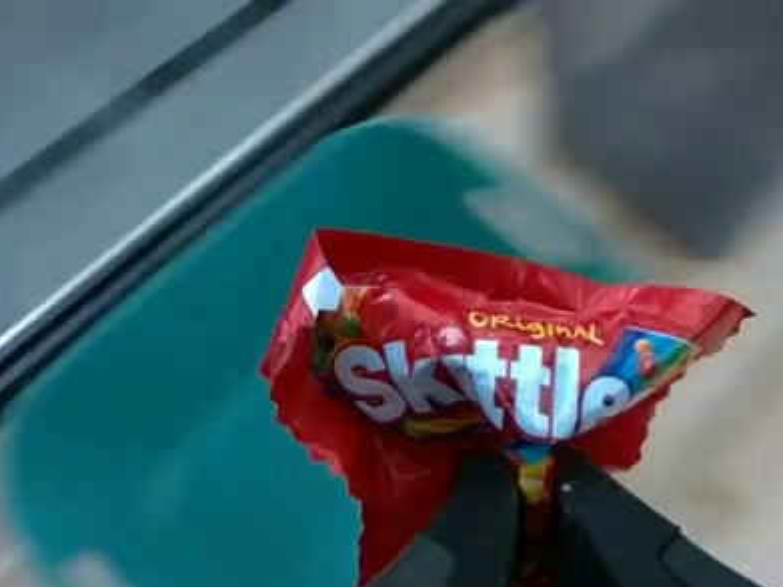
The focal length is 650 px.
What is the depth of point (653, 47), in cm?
34.4
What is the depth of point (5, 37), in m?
1.53
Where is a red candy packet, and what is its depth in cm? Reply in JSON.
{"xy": [451, 351], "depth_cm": 9.1}
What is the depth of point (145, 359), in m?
0.25
